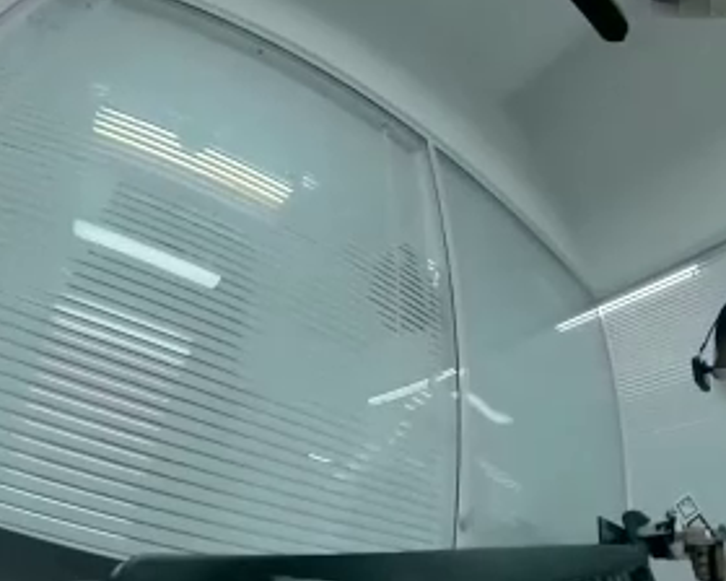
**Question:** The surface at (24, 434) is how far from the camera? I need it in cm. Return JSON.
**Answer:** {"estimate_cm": 30.3}

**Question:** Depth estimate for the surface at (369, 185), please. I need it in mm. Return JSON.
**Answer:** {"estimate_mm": 1077}

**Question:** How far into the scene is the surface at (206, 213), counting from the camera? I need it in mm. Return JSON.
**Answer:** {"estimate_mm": 664}

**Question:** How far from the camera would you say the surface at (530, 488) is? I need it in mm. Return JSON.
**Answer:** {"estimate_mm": 959}

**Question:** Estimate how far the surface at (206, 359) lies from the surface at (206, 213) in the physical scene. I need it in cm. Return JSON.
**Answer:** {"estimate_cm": 27.9}

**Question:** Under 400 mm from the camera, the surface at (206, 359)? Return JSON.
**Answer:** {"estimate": false}

